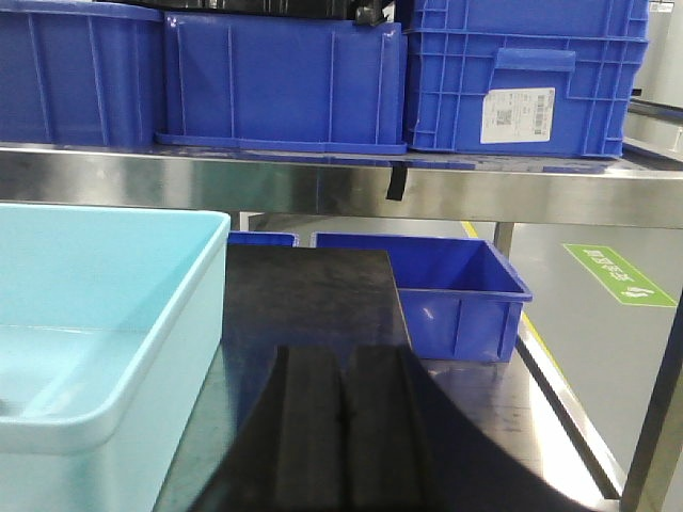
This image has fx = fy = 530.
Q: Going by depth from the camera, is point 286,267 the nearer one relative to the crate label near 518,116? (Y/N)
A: Y.
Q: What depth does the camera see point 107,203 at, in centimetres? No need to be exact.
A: Somewhere near 62 centimetres.
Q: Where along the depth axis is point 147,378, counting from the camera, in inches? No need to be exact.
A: Its depth is about 10 inches.
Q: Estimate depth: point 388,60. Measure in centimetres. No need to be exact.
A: Looks like 73 centimetres.
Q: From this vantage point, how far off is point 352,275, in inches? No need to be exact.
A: That's 23 inches.
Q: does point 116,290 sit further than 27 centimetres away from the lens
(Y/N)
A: Y.
